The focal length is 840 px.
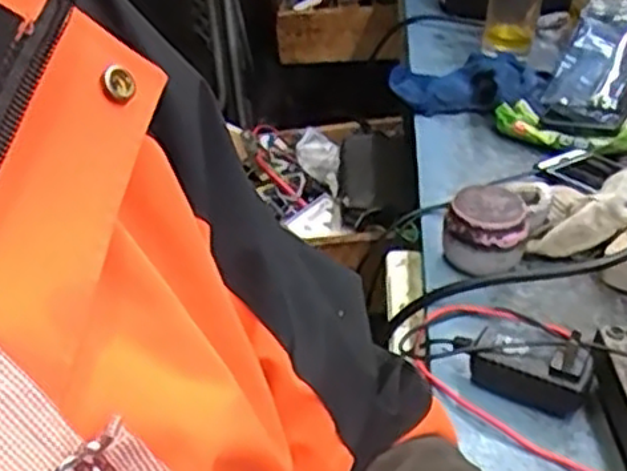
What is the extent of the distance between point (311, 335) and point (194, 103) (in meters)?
0.10

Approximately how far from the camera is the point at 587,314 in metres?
0.61

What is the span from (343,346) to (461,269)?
0.31m

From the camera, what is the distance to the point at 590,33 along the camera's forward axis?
921mm

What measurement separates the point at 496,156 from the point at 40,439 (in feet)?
2.26

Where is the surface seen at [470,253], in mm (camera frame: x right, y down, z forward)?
(117, 13, 618)

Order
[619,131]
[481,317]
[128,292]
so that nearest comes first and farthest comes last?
[128,292] → [481,317] → [619,131]

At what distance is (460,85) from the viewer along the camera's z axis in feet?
2.92

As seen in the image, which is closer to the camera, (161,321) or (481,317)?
(161,321)

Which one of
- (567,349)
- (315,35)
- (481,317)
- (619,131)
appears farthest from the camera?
(315,35)

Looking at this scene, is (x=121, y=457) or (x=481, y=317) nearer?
(x=121, y=457)

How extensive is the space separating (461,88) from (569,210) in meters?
0.27

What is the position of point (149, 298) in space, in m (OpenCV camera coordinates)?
(-0.047, 0.018, 0.242)

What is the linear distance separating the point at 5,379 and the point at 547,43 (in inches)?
41.20

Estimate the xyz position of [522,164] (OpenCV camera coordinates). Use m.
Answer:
(0.204, -0.069, 0.806)

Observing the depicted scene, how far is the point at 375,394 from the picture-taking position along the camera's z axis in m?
0.34

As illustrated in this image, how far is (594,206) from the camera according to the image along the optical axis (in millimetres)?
643

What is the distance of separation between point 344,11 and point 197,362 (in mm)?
1356

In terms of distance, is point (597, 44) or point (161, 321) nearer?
point (161, 321)

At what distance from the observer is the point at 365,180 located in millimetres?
941

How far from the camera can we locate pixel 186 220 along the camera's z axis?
0.873 ft

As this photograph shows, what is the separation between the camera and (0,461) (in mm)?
176

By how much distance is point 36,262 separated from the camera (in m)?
0.21
